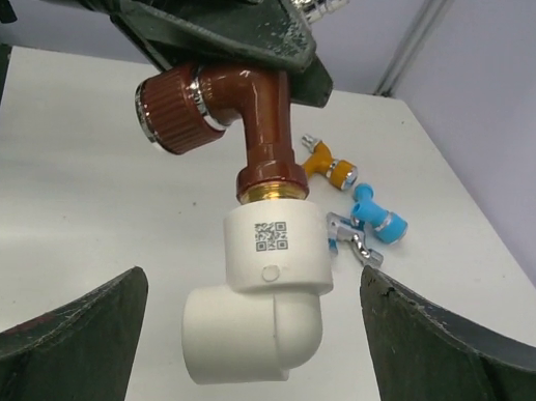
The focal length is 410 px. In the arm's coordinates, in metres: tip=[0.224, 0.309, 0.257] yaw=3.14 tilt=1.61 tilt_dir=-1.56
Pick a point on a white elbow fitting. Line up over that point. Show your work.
White elbow fitting: pixel (251, 327)
Where the gripper would land: (254, 280)
Gap right in the picture ≈ -0.003 m
Gap up in the picture ≈ -0.023 m
Picture right, in the arm's axes = (cos(yaw), sin(yaw)) = (cos(3.14), sin(3.14)) = (-1.000, 0.002)
Picture up, in the arm's axes = (-sin(yaw), cos(yaw)) = (-0.002, -1.000)
Move = gap right * picture right + gap up * picture up = -0.003 * (-1.000, 0.002) + (-0.023) * (-0.002, -1.000) = (0.003, 0.023) m
Target = tip + move = (0.224, 0.309) + (0.003, 0.023) = (0.227, 0.332) m
Length of the move = sqrt(0.003^2 + 0.023^2) = 0.023 m
Lined up before the move (within 0.02 m)? 0.023 >= 0.02, so no
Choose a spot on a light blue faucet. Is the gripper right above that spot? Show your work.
Light blue faucet: pixel (390, 227)
Where the gripper would land: (254, 280)
Gap right in the picture ≈ 0.246 m
Gap up in the picture ≈ 0.262 m
Picture right, in the arm's axes = (cos(yaw), sin(yaw)) = (cos(3.14), sin(3.14)) = (-1.000, 0.002)
Picture up, in the arm's axes = (-sin(yaw), cos(yaw)) = (-0.002, -1.000)
Move = gap right * picture right + gap up * picture up = 0.246 * (-1.000, 0.002) + 0.262 * (-0.002, -1.000) = (-0.247, -0.262) m
Target = tip + move = (0.224, 0.309) + (-0.247, -0.262) = (-0.023, 0.047) m
Length of the move = sqrt((-0.247)^2 + (-0.262)^2) = 0.360 m
Lined up (within 0.02 m)? 0.360 >= 0.02, so no
